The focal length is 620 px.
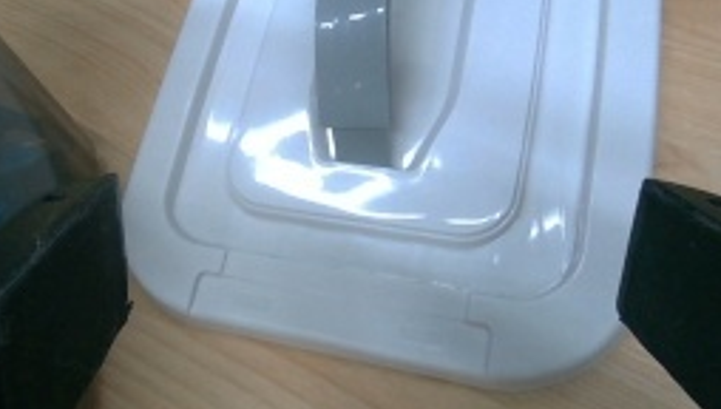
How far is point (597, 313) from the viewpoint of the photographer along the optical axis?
17.9cm

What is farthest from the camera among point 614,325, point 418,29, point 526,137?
point 418,29

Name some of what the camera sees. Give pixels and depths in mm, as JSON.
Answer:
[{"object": "white lid", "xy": [421, 109], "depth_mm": 211}, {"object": "grey arched handle", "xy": [378, 12], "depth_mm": 184}]

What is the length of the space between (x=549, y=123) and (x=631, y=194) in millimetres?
33

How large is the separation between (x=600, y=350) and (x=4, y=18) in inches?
11.07

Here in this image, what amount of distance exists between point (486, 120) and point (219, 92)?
0.320 ft

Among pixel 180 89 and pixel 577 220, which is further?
pixel 180 89

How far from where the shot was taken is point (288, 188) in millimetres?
207

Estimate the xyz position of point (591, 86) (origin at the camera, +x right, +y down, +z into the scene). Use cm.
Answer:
(7.4, -3.8, 20.4)

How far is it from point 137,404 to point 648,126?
184mm

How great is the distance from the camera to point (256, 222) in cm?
20.6

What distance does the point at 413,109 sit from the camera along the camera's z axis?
21.1 cm

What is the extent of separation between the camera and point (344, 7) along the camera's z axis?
18.7 cm

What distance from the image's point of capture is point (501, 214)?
0.635ft

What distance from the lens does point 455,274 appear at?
189mm

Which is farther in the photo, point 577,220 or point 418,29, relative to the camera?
point 418,29

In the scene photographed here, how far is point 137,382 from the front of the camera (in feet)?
0.655

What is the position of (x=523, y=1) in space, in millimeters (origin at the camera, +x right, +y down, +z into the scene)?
(58, -72, 221)
